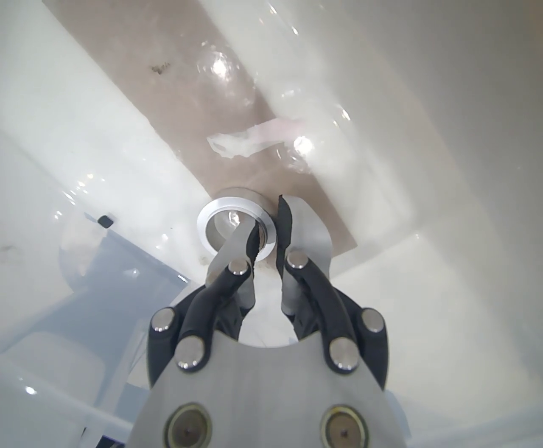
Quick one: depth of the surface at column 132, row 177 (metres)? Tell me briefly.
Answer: 0.125m or so.
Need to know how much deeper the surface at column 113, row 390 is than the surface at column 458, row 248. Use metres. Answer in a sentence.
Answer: I'd say 0.169m.
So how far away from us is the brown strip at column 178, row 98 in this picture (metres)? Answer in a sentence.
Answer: The depth is 0.100m.
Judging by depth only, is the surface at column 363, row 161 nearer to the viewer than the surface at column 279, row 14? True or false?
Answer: False
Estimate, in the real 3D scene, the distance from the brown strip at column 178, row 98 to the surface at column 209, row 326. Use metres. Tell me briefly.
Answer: Somewhere around 0.105m.
